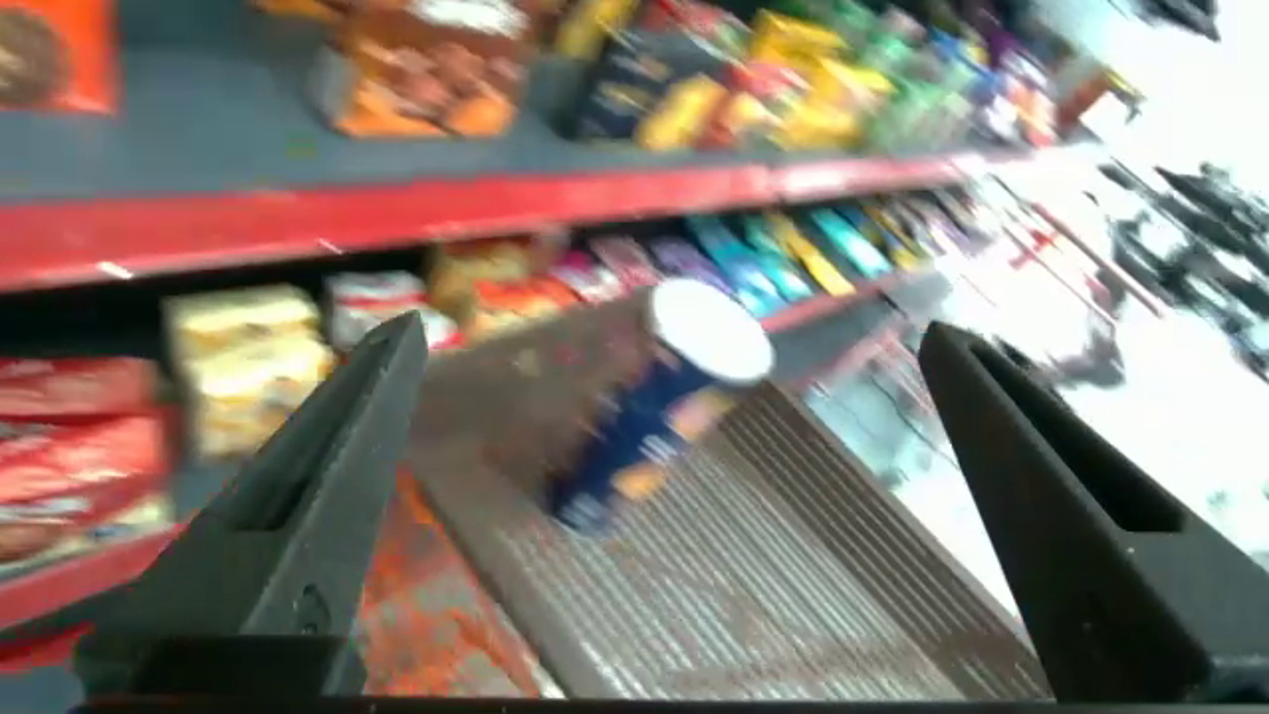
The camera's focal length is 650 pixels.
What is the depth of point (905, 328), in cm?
190.7
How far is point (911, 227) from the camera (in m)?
1.651
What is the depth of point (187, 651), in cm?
6.1
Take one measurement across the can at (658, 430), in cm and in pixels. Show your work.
Real span ≈ 15.6 cm
Edges: (621, 504), (728, 298)
Span in pixels = √((728 - 621)² + (504 - 298)²) = 232 px
